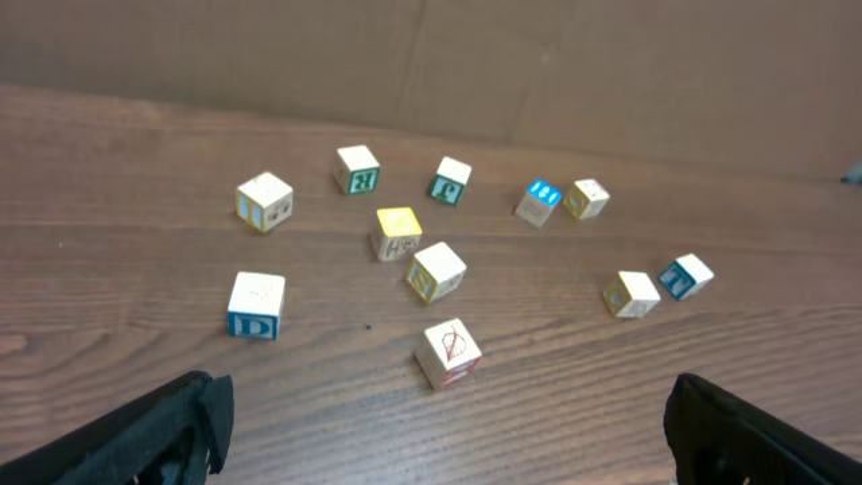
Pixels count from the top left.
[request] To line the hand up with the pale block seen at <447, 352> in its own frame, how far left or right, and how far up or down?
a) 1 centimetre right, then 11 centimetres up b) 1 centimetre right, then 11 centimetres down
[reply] b
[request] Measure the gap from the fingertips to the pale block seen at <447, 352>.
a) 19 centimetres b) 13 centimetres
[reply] a
